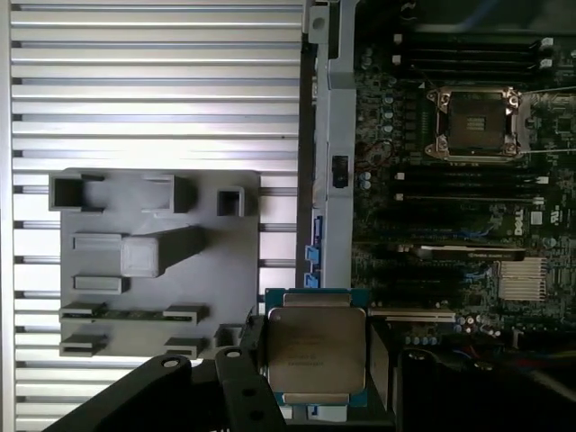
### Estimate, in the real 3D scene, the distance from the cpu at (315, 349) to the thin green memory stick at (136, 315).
288 mm

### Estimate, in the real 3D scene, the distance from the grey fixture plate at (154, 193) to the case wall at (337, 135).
245 mm

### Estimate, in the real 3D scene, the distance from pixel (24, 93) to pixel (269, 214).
304 mm

